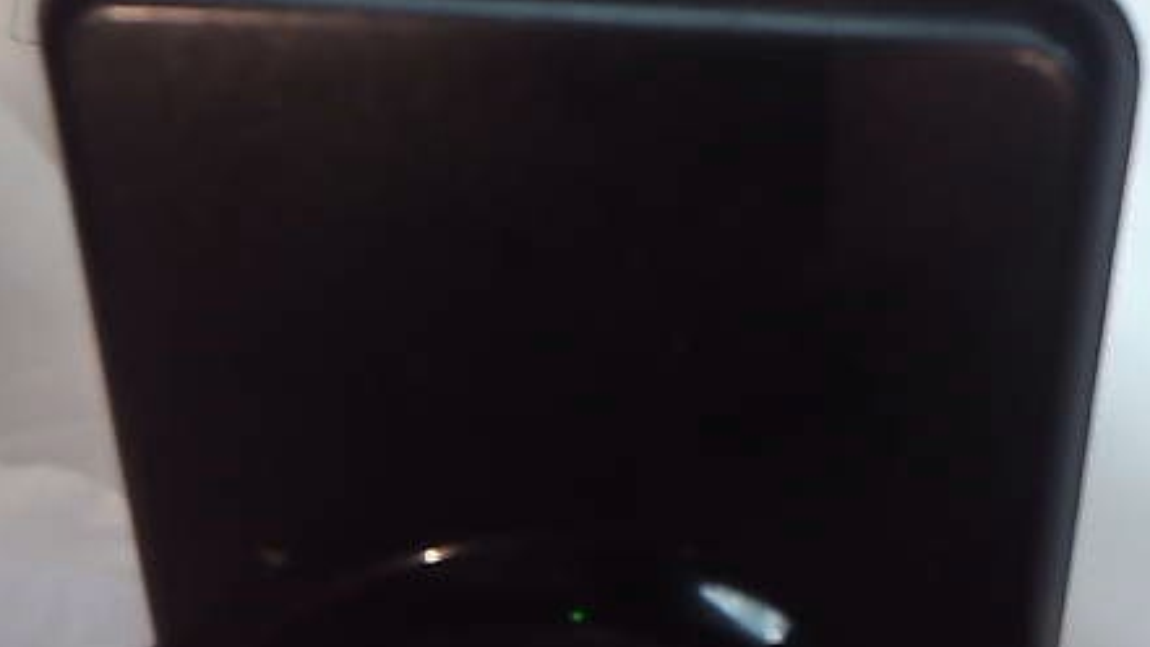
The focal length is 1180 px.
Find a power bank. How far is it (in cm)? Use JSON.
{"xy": [582, 366], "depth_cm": 7.8}
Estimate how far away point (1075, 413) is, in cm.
7.7
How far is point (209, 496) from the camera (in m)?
0.08
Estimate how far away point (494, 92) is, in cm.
7.3
